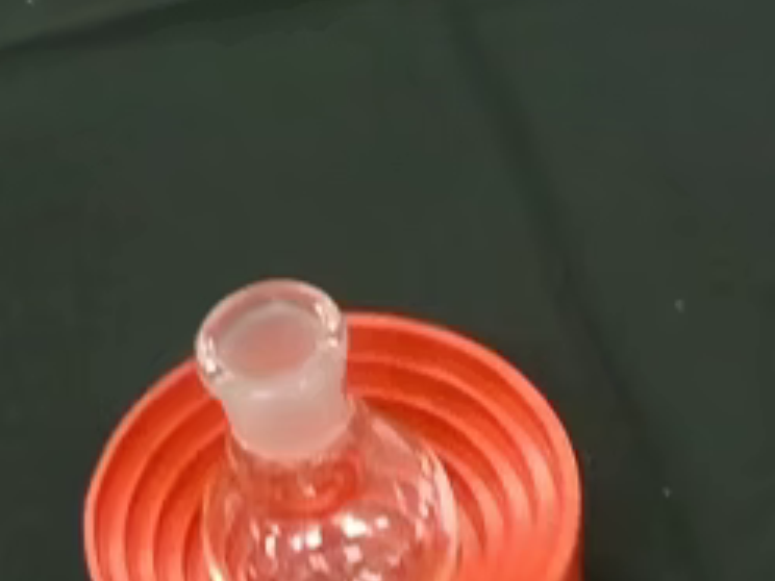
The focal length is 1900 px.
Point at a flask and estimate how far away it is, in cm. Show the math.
Location: (314, 513)
Edge pixels: (220, 469), (439, 461)
Span in pixels = sqrt((439 - 220)^2 + (469 - 461)^2) = 219 px
True span: about 4.2 cm
Depth = focal length * true span / span in pixels = 1900 * 4.2 / 219 = 36.4 cm
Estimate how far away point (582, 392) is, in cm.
42.9
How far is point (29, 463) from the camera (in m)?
0.443
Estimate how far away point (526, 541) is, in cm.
35.5
